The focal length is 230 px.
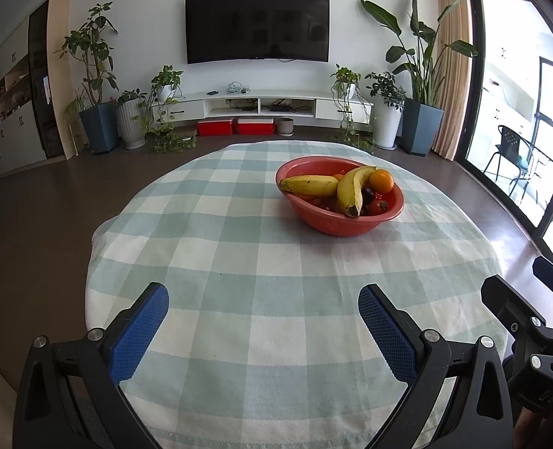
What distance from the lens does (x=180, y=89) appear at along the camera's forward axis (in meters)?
1.86

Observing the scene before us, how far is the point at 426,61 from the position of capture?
55.12 inches

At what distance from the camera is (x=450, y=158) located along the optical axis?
6.538ft

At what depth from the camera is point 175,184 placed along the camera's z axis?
0.42 m

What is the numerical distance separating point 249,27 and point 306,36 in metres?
0.52

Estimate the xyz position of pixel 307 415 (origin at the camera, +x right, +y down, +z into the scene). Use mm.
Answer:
(28, 156, 140)

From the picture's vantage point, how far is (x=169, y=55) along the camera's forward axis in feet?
5.25

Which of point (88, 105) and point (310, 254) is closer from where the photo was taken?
point (310, 254)

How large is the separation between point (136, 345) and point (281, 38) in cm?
230.5

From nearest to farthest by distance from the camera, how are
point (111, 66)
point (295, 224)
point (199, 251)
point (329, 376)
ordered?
1. point (329, 376)
2. point (199, 251)
3. point (295, 224)
4. point (111, 66)

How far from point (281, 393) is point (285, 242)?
7.52 inches

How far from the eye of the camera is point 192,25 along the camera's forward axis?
1.43m

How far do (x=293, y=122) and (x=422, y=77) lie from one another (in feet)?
4.75

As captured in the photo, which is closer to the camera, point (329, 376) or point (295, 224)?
point (329, 376)

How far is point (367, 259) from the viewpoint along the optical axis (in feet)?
0.94

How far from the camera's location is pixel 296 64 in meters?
1.81

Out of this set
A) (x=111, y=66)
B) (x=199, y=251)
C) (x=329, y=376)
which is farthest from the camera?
(x=111, y=66)

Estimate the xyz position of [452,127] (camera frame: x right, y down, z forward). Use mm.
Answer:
(1902, -1014, 1779)

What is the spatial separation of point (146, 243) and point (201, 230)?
8.4cm

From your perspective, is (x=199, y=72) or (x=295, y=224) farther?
(x=199, y=72)

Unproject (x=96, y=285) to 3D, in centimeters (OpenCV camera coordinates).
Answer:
(-22.6, 8.0, 22.1)

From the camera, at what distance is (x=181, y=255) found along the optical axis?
0.915 feet

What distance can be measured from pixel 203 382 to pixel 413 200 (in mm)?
453
